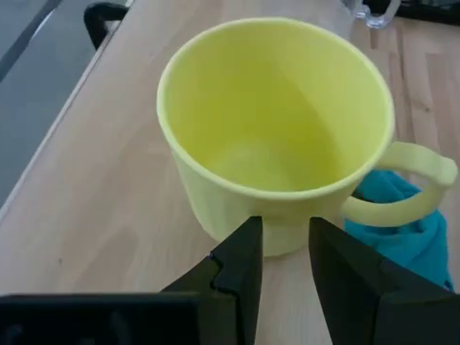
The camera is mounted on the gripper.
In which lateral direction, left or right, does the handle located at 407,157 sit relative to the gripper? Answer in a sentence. With respect to the fingers, the handle located at 407,157 is located on the right.
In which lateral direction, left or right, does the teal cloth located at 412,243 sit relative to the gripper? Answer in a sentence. With respect to the fingers, the teal cloth located at 412,243 is located on the right.
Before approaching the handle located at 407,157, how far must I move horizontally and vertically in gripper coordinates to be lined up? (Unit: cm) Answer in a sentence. It's 4.9 centimetres right and 2.0 centimetres up in the gripper's frame.
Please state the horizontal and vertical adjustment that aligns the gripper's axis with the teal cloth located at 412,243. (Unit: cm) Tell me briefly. It's 12.0 centimetres right and 8.8 centimetres down.
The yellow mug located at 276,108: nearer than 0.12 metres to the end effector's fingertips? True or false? True.
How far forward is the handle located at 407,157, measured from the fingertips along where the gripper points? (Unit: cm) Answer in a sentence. The forward distance from the fingertips along the tool axis to the handle located at 407,157 is 2.1 centimetres.
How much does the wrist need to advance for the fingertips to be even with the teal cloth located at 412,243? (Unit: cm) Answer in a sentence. Projected onto the approach axis, the distance from the fingertips to the teal cloth located at 412,243 comes to 13.1 centimetres.
